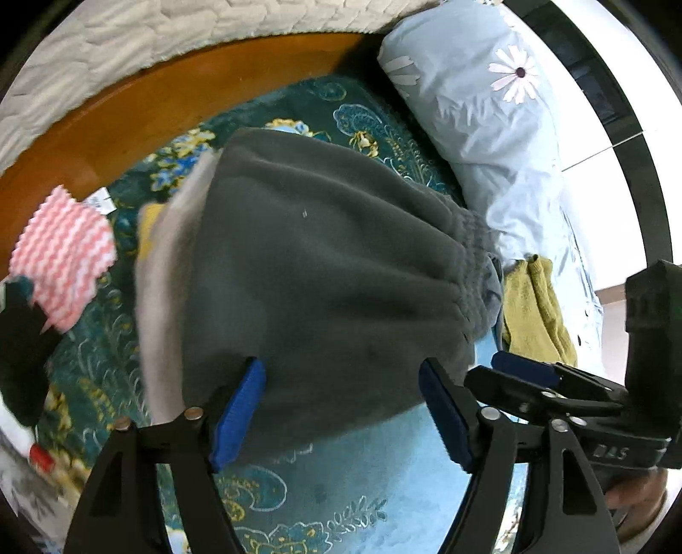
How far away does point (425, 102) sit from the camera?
1.253ft

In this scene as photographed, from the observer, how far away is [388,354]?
0.461ft

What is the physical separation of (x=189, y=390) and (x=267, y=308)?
59mm

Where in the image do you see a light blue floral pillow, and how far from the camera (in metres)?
(481, 97), 0.334 metres

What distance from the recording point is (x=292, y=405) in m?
0.126

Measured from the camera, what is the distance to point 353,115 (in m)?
0.396

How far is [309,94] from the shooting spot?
14.33 inches

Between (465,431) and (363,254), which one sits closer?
(465,431)

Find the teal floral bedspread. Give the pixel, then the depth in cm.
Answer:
(341, 490), 25.8 cm

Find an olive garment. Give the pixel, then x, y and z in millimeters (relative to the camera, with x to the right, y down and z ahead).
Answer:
(533, 307), at (452, 37, 489)

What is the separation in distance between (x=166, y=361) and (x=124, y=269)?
0.148 metres

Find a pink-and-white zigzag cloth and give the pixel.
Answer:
[64, 260]

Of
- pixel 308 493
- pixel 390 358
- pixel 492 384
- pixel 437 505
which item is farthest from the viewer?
pixel 437 505

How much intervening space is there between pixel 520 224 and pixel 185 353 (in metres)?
0.601

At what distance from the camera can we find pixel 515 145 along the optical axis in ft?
1.186

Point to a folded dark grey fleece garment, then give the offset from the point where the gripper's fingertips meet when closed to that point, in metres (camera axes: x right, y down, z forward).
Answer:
(315, 272), offset (-0.012, -0.044, 0.003)

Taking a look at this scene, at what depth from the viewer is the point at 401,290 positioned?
153 mm

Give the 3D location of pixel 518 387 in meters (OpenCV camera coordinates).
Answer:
(0.087, 0.046, 0.099)

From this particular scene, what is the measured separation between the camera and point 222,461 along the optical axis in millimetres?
60

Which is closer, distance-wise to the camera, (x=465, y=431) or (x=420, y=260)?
(x=465, y=431)

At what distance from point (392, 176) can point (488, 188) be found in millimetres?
382

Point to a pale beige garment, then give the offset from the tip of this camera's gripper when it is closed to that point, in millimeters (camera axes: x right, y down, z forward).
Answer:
(161,307), offset (-109, -25, 6)

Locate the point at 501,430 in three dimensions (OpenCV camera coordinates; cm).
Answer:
(4.9, 4.2, 6.0)
